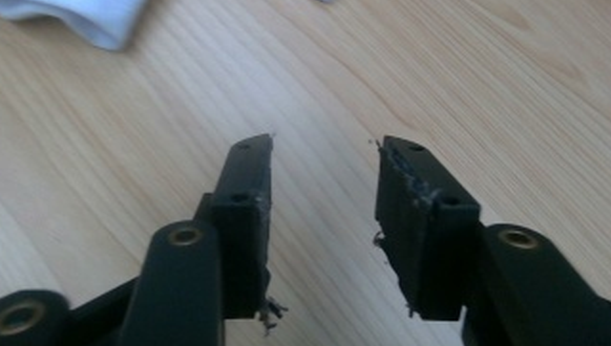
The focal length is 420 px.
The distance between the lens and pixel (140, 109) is 0.153 metres.
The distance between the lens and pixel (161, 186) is 0.147 metres.
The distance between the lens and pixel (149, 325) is 0.053 metres.
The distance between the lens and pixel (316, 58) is 0.179 metres.
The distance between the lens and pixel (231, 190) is 0.079 metres.
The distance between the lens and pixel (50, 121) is 0.144 metres.
